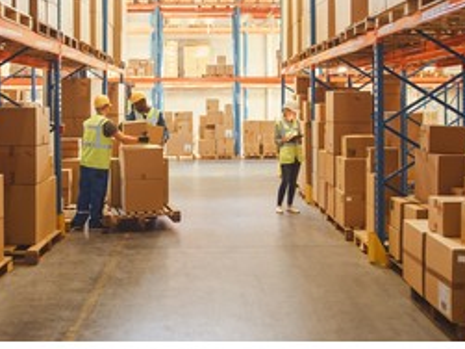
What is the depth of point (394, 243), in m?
6.127
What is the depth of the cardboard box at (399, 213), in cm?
606.6
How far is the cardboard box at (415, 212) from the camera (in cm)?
560.2
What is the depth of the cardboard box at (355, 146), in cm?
765.6
